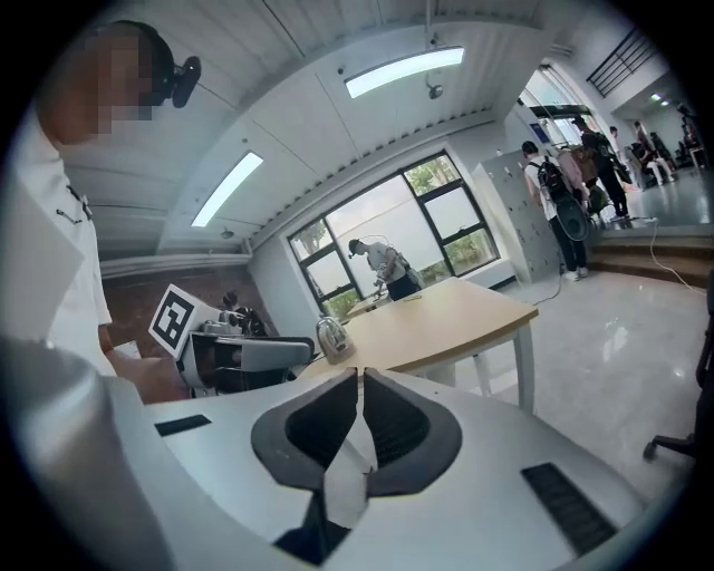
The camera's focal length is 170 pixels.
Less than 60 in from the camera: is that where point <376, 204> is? No
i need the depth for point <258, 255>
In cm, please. 318.5 cm
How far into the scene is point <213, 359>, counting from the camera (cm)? 13.1 cm
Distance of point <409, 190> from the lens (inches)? 102.6 in
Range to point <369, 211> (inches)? 113.3 in
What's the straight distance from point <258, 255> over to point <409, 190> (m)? 3.210 m
